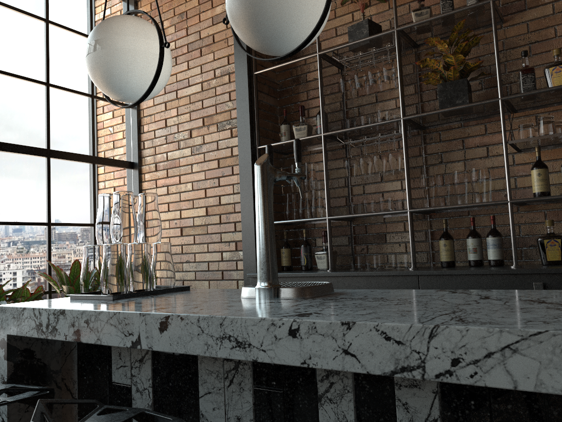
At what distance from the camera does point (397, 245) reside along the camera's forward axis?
11.1 ft

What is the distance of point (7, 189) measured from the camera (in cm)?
343

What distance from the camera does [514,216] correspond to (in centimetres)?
296

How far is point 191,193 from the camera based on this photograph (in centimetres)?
394

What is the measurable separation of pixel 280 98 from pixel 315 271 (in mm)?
1534

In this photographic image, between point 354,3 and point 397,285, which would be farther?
point 354,3

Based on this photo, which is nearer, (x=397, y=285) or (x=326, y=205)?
(x=397, y=285)

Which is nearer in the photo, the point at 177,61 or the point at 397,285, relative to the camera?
the point at 397,285

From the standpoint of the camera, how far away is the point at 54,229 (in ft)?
12.1

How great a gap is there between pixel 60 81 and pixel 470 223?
3.23 m

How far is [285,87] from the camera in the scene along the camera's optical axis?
156 inches

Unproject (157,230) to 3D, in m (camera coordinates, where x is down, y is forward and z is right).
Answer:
(0.08, 2.02, -0.51)

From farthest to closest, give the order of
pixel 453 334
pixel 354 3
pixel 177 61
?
pixel 177 61 → pixel 354 3 → pixel 453 334

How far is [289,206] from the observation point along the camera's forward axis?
3.58 metres

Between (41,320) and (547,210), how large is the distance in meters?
2.71

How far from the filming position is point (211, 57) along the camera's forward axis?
3886 millimetres

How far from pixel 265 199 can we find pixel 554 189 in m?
2.09

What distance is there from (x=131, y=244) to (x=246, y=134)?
6.07 ft

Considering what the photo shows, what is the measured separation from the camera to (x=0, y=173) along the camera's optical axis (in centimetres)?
340

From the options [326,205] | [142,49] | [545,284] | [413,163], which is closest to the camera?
[142,49]

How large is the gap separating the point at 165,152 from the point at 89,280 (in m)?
2.40

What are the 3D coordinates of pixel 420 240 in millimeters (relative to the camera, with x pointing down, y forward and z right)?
(184, 3055, 877)

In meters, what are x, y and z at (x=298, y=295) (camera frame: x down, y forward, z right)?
(0.26, 1.50, 0.05)
